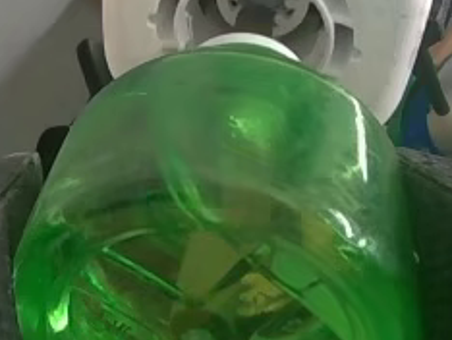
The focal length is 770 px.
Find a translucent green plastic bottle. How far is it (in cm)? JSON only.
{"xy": [213, 269], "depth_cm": 7.9}
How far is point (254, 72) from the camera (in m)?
0.093
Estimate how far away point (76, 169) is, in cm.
8.4
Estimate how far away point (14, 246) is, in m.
0.083
